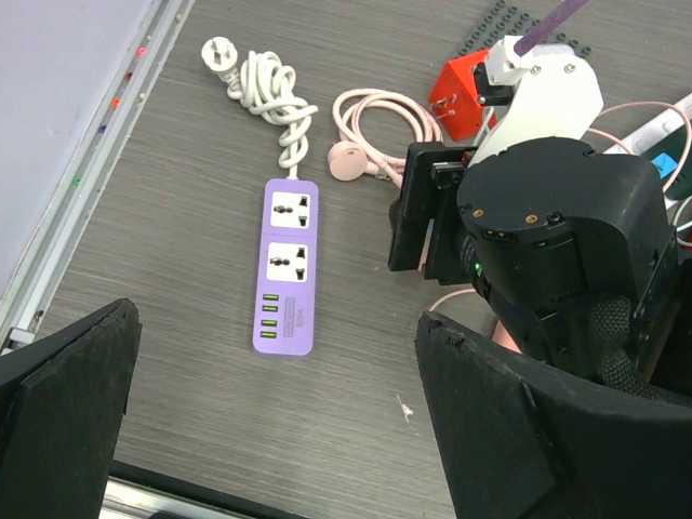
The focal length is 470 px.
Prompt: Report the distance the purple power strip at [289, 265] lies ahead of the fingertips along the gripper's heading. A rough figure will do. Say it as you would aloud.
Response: seventeen centimetres

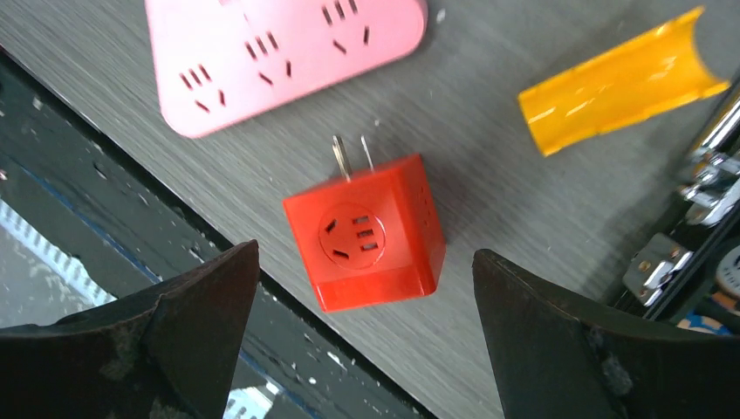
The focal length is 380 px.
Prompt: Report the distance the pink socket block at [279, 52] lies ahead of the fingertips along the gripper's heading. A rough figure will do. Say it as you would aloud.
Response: nine centimetres

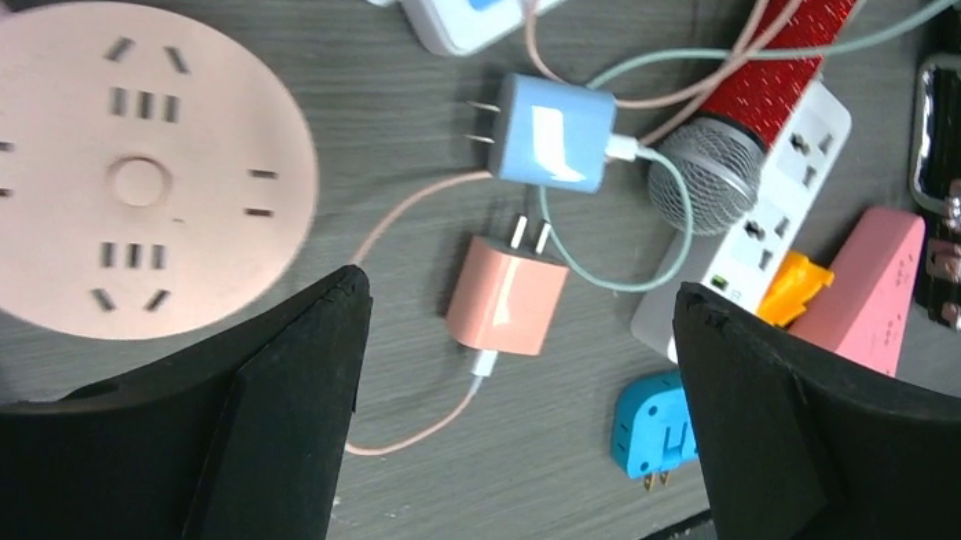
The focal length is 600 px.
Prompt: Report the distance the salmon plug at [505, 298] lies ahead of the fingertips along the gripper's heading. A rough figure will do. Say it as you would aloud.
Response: five centimetres

